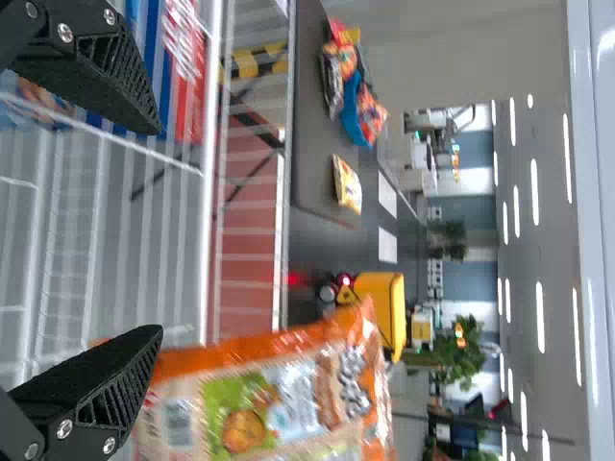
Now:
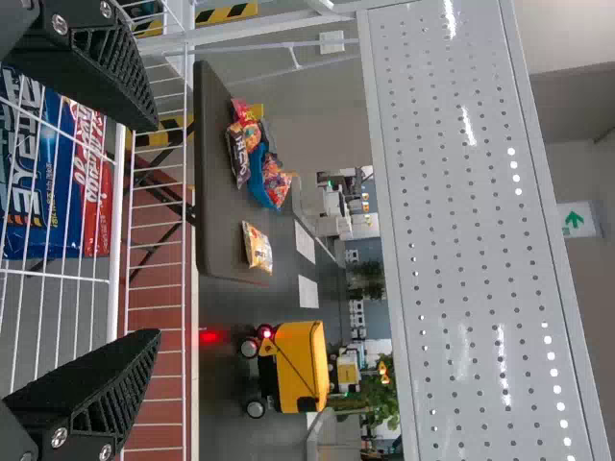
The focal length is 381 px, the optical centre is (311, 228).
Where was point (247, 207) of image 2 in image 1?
[338, 142]
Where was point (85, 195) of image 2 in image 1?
[177, 69]
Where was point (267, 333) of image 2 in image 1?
[346, 281]
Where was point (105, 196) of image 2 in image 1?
[198, 74]
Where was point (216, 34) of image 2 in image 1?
out of view
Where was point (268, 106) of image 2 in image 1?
[364, 28]
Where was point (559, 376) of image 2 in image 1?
out of view
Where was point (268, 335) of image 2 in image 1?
[347, 283]
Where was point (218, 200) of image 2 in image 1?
[310, 128]
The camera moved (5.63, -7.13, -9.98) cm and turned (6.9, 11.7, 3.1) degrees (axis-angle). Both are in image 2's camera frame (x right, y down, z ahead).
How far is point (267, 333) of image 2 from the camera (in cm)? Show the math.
In image 1: (346, 281)
Lens distortion: small
Corrected for the turn = (346, 281) rotated by (-6.9, -11.7, -3.1) degrees = (272, 329)
Parallax in x = 272 - 267 = 5 px, too small to triangulate
Depth: about 342.5 cm
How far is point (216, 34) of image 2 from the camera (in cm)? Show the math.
In image 1: out of view, so can't triangulate
Depth: about 53.4 cm
